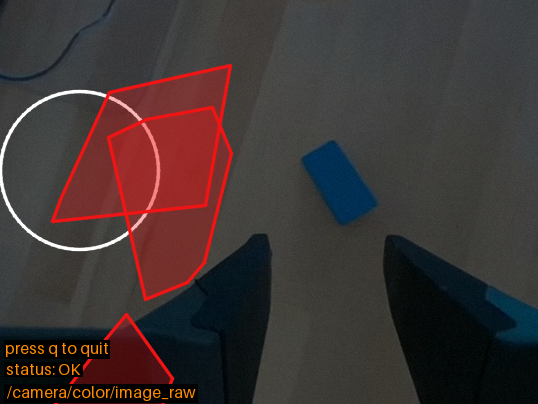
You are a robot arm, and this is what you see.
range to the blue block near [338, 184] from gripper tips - 19 cm.
